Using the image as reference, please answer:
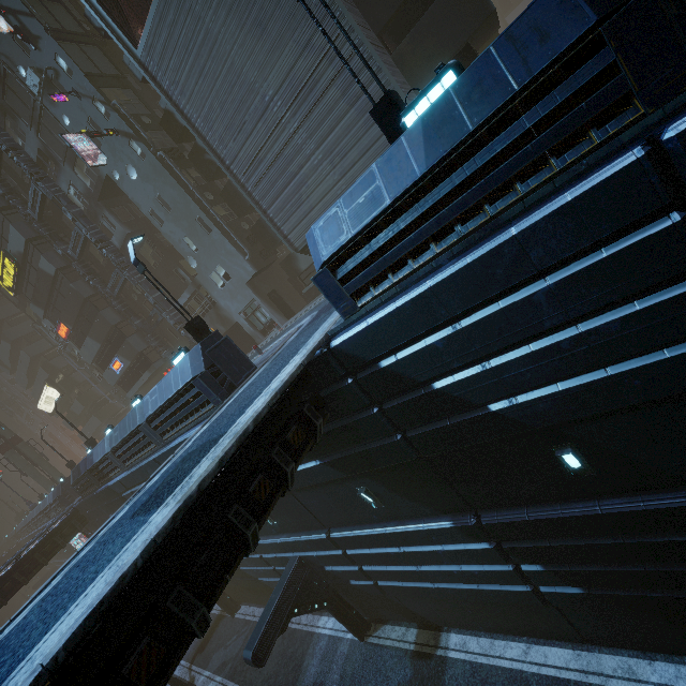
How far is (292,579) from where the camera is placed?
1387 cm

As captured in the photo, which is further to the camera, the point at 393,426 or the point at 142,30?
the point at 142,30

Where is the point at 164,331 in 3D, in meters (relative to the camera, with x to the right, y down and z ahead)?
(-16.48, -1.04, 31.67)

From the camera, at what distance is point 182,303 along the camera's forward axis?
28531mm

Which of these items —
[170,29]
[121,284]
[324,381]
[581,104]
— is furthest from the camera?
[121,284]

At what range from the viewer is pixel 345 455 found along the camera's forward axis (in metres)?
9.48

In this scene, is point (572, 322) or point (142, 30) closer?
point (572, 322)

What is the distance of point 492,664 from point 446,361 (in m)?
11.6

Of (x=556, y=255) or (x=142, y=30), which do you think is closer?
(x=556, y=255)

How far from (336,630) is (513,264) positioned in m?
18.9

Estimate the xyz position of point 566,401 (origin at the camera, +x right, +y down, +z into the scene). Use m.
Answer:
(3.95, 1.03, 6.07)

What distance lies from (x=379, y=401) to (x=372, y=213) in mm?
4300

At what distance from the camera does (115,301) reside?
28844 millimetres

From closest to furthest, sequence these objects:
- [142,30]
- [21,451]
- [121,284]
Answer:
[142,30] → [121,284] → [21,451]

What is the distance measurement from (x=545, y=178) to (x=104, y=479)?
87.2 ft

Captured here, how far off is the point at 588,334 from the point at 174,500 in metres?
6.77

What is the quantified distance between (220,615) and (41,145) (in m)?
36.2

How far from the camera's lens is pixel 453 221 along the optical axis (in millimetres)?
5754

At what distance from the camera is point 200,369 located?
11398 mm

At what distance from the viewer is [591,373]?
225 inches

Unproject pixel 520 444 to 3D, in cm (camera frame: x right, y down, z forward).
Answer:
(373, 213, 722)

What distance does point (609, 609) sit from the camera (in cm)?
857

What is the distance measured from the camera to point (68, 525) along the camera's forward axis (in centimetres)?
2670
